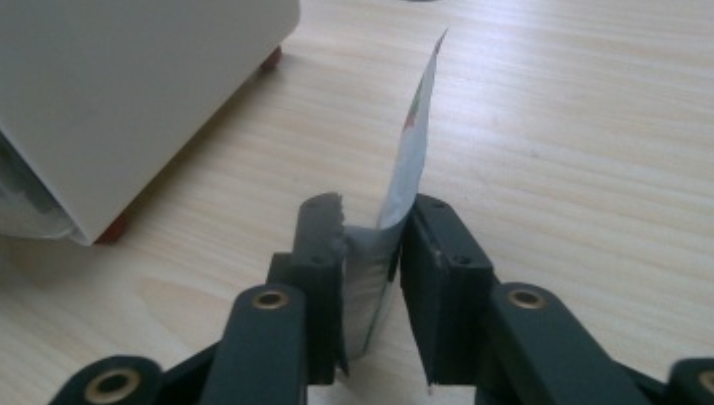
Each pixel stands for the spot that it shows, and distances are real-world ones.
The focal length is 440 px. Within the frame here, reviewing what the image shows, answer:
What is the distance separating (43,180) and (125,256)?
50 mm

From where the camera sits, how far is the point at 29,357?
133mm

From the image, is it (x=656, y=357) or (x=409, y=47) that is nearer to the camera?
(x=656, y=357)

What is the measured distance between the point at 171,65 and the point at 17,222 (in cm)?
7.1

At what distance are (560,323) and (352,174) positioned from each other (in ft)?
0.413

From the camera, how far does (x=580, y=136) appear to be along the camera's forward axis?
0.199 meters

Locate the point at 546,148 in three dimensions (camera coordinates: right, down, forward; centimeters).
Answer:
(8.1, -2.4, 19.4)

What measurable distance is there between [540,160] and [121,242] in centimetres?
17.3

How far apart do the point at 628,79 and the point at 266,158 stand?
0.604 ft

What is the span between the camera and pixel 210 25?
162 millimetres

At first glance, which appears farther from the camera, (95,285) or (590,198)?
(590,198)

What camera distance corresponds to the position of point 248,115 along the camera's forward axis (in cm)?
20.9

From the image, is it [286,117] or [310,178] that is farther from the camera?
[286,117]

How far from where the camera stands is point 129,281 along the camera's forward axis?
150 mm

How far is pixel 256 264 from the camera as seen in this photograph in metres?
0.155

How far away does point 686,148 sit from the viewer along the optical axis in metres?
0.194

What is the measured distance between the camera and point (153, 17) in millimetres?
135

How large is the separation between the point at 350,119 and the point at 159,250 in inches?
4.03

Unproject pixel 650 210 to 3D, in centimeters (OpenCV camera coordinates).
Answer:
(11.1, 0.3, 17.2)

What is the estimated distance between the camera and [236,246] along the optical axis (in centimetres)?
16.0

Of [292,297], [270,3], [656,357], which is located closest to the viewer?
[292,297]

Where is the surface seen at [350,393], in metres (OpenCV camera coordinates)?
(-0.002, 0.056, 0.128)

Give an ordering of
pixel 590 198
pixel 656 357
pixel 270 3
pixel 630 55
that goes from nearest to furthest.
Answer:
pixel 656 357, pixel 590 198, pixel 270 3, pixel 630 55
